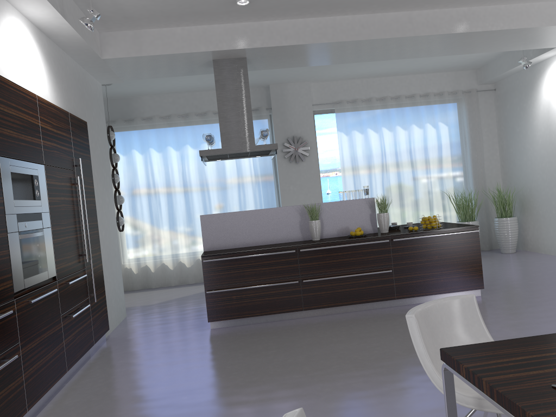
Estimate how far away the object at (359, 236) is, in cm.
586.2
